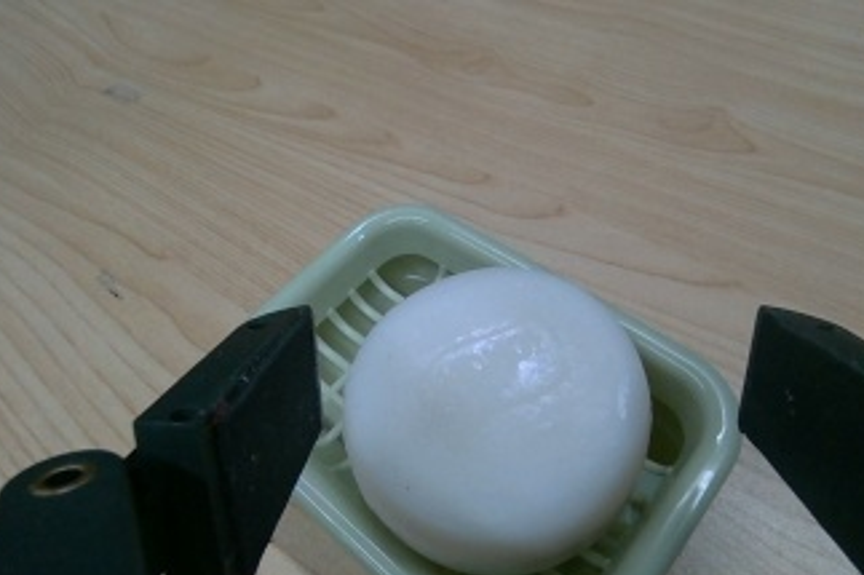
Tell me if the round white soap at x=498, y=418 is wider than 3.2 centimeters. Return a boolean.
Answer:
true
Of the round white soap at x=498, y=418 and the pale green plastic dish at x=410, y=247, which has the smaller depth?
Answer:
the round white soap
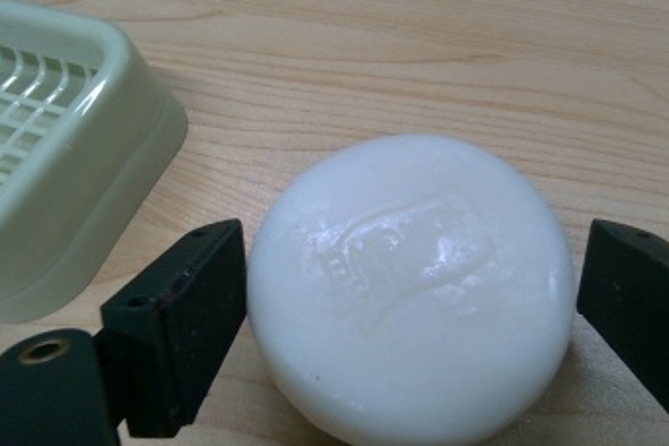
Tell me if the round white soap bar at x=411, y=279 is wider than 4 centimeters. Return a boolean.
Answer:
true
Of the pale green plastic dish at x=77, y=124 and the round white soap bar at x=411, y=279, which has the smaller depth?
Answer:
the round white soap bar
